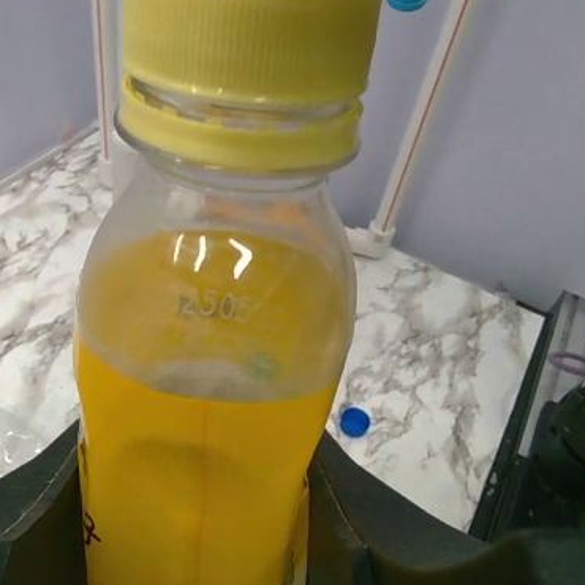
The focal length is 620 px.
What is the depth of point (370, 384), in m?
0.691
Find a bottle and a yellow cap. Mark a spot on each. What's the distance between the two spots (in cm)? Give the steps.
Bottle: pixel (215, 294), depth ≈ 7.9 cm
Yellow cap: pixel (272, 38), depth ≈ 6.5 cm
Offset across the image ≈ 2.6 cm
Depth offset = 7.9 - 6.5 = 1.4 cm
Total distance = √(offset across the image² + depth offset²) = √(2.6² + 1.4²) = 3.0 cm
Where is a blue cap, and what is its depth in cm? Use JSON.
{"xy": [356, 421], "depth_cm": 64.6}
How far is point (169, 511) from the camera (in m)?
0.091
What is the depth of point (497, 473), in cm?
63.2
